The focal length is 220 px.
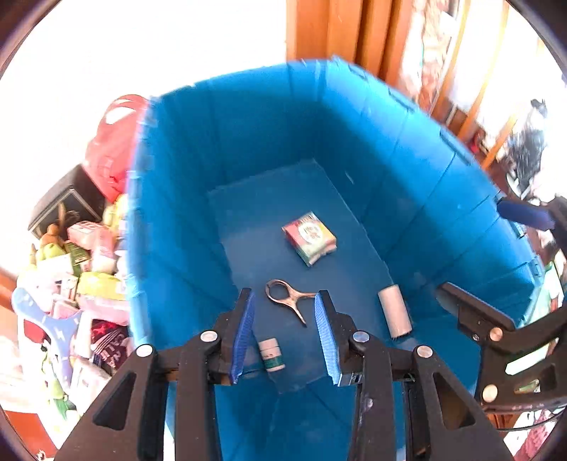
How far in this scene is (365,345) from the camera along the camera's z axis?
0.221 ft

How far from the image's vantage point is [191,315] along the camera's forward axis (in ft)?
0.558

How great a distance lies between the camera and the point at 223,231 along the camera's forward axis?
455mm

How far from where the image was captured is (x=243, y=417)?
5.98 inches

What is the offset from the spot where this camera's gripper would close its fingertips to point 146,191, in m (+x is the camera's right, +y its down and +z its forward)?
(-0.127, -0.079, 0.039)

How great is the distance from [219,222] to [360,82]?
0.406 m

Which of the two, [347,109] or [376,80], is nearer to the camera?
[376,80]

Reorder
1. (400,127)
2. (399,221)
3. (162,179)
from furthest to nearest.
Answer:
1. (399,221)
2. (400,127)
3. (162,179)

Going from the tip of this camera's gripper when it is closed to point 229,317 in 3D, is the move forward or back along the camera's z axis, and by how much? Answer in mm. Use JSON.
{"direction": "back", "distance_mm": 38}

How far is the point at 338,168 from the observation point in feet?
1.541

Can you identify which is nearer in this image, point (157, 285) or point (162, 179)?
point (157, 285)

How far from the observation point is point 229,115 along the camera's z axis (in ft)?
1.219

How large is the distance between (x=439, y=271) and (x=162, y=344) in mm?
367

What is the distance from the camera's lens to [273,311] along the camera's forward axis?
381 mm

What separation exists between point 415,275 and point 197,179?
1.533ft

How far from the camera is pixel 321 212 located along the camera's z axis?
18.82 inches

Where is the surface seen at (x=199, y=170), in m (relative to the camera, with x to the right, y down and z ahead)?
(-0.188, -0.154, 0.442)

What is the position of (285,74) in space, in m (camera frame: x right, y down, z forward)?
(0.003, -0.324, 0.338)

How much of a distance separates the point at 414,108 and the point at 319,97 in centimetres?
24.1

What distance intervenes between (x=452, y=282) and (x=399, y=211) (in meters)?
0.152

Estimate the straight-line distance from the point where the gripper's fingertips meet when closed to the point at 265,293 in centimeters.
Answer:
27.5

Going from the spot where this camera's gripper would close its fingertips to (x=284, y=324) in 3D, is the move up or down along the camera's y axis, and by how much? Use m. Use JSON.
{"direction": "down", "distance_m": 0.117}

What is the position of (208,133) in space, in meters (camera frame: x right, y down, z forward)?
(-0.151, -0.215, 0.385)

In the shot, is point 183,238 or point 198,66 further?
point 198,66

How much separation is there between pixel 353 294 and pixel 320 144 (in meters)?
0.359

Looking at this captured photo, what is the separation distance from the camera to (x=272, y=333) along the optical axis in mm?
363

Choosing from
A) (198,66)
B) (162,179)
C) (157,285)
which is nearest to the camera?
(157,285)
